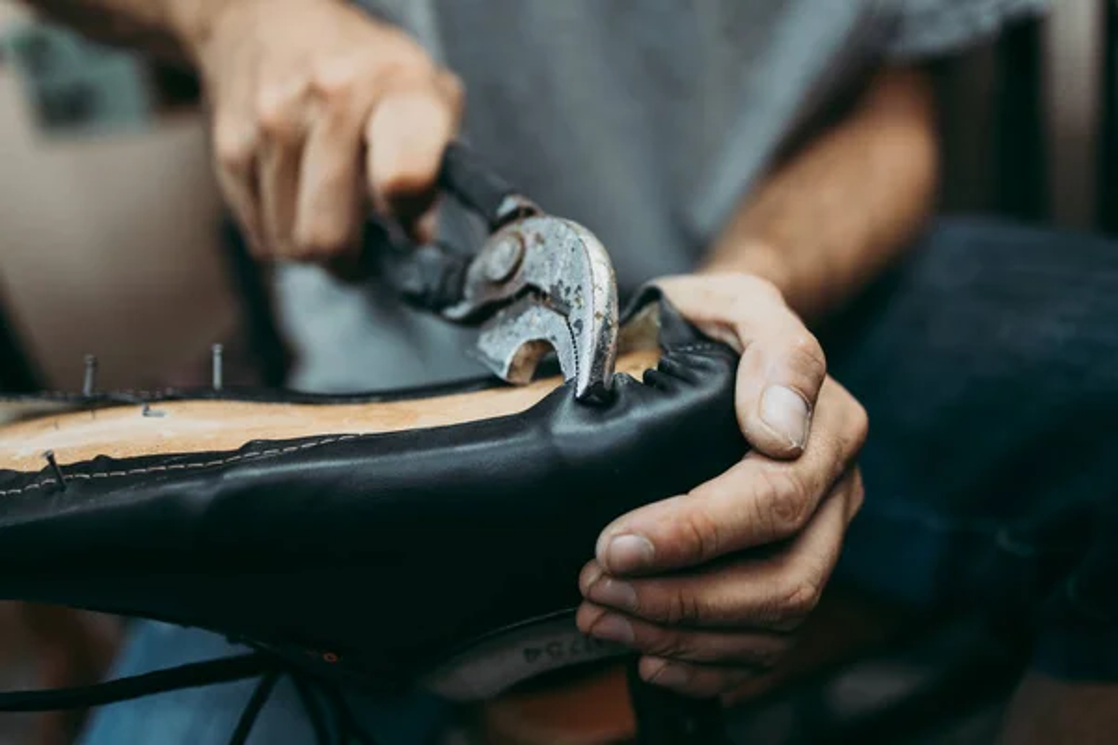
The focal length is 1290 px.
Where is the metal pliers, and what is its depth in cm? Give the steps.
Location: (518, 284)
Edges: (438, 179), (612, 375)
Size in the image = √((612 − 438)² + (375 − 179)²) = 262 px
Actual size ≈ 8.3 cm
Depth = focal length × actual size / size in the image = 1290 × 8.3 / 262 = 40.9 cm
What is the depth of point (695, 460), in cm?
36.1
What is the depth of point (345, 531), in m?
0.344
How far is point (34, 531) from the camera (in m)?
0.337
